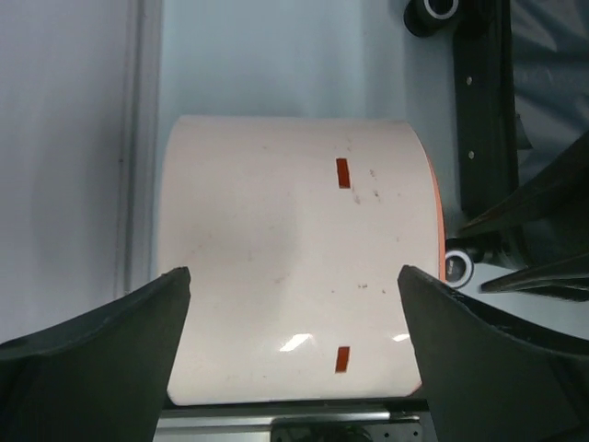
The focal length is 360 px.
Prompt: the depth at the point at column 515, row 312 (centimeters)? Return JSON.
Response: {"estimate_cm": 50.4}

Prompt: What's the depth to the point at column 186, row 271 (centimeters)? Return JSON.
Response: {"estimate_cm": 14.7}

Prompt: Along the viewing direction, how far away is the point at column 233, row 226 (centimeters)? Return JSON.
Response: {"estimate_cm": 20.5}

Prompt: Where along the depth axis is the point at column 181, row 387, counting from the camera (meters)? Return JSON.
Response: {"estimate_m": 0.218}

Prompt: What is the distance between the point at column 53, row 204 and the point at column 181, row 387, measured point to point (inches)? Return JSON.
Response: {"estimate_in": 12.7}

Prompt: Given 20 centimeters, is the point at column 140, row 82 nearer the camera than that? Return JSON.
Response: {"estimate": false}

